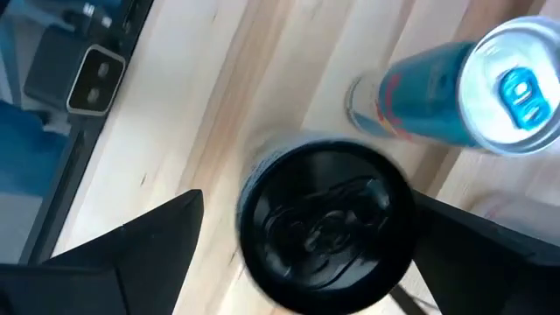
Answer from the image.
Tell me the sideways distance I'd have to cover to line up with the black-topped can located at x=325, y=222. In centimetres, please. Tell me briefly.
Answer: Measured left/right from the fingertips, the black-topped can located at x=325, y=222 sits 0.4cm right.
